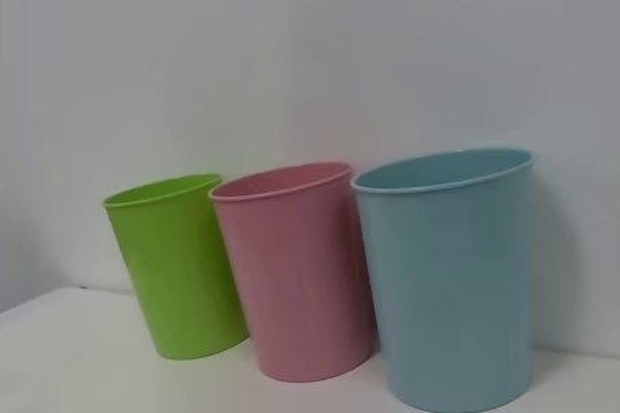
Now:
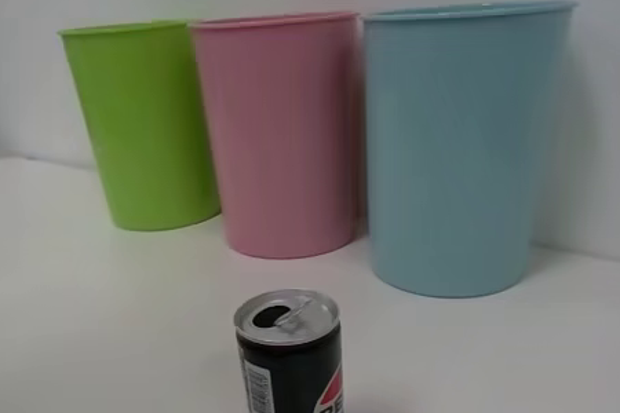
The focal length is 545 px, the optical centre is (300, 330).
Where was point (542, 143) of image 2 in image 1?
[525, 274]
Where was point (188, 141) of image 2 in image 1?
[216, 279]
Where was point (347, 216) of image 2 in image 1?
[364, 336]
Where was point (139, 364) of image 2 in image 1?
out of view
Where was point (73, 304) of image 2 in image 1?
out of view
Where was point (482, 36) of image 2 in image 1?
[454, 202]
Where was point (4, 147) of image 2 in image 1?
[58, 278]
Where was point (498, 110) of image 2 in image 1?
[478, 257]
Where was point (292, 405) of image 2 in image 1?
out of view
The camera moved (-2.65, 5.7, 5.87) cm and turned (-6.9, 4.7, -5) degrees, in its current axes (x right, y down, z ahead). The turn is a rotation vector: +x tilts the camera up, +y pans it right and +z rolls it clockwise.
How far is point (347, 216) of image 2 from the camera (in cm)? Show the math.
Same point in image 1: (364, 336)
Lens distortion: small
With the camera's turn undone = (364, 336) rotated by (6.9, -4.7, 5) degrees = (321, 274)
Disparity in y = 274 - 216 = 58 px
Pixels from centre = 274 - 330 = -56 px
Depth = (focal length · move down - pixels from centre · move ahead) / disparity = (545 · 5.7 - (-56) · 5.87) / 58 = (3106.5 - (-328.72)) / 58 = 3435.22 / 58 = 59.2 cm
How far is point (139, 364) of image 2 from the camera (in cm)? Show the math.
Same point in image 1: out of view, so can't triangulate
Depth by eye ≈ 42.0 cm
